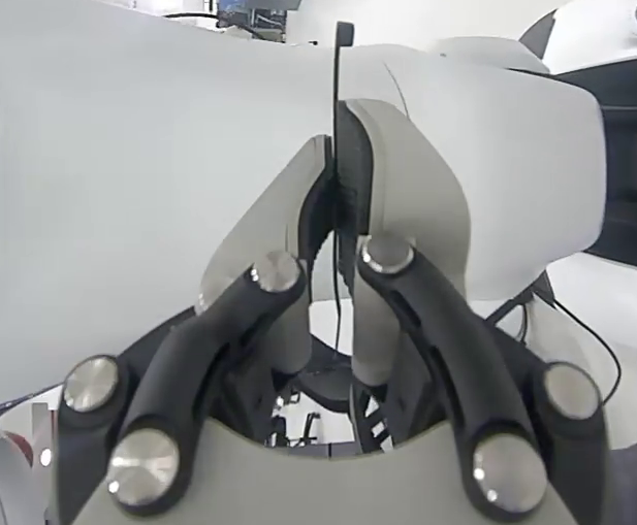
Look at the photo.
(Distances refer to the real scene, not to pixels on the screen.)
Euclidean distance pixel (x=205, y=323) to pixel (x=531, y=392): 48 millimeters.
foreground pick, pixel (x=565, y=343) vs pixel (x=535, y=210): Pixel (x=535, y=210).
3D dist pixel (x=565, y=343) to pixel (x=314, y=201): 1659 millimeters.
